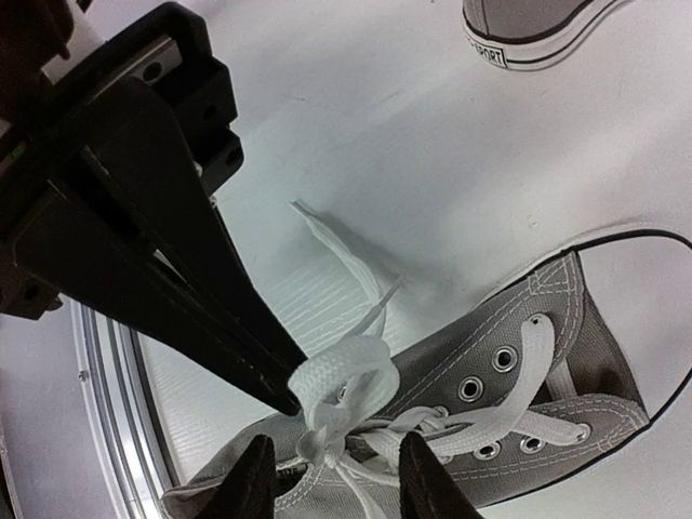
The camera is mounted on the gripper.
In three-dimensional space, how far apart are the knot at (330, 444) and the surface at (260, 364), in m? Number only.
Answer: 0.044
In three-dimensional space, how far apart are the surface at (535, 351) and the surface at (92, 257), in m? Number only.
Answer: 0.120
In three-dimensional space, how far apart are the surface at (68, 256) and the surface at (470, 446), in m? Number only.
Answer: 0.120
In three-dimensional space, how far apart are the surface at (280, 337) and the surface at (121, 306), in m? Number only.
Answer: 0.037
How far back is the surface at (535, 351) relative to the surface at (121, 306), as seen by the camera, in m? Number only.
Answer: 0.029
